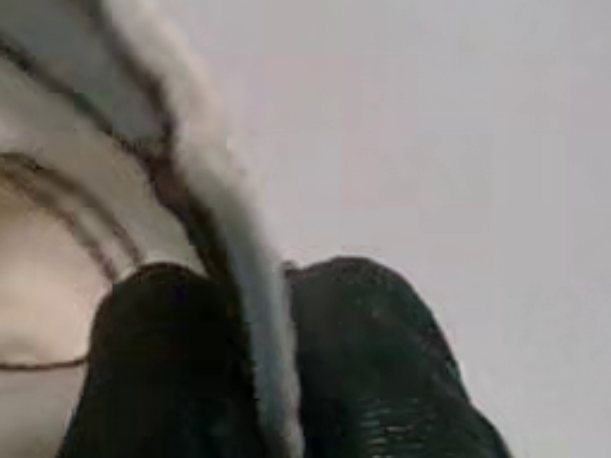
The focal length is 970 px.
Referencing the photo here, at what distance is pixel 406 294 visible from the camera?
7.8cm

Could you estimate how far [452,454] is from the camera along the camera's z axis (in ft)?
0.205

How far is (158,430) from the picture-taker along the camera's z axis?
0.062 metres

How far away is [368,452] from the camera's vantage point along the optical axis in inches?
2.51

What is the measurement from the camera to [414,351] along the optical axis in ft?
0.225
